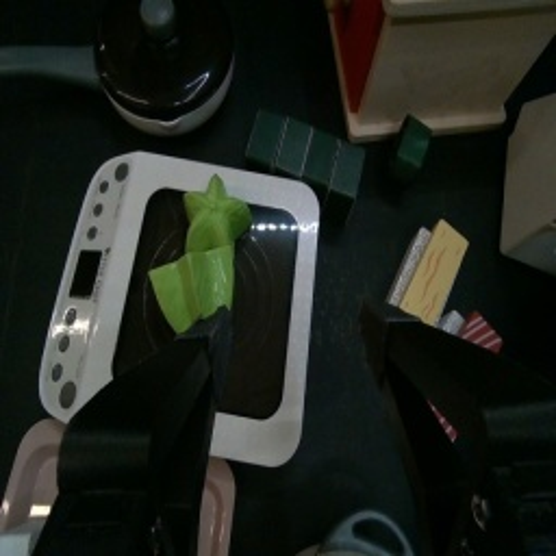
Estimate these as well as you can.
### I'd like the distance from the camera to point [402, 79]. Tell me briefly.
About 27.6 centimetres from the camera.

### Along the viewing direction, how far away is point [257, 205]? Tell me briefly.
Point [257, 205] sits about 26.7 centimetres away.

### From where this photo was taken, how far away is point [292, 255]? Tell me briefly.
That's 25.8 centimetres.

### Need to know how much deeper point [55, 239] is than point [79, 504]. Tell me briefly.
Just about 21.4 centimetres.

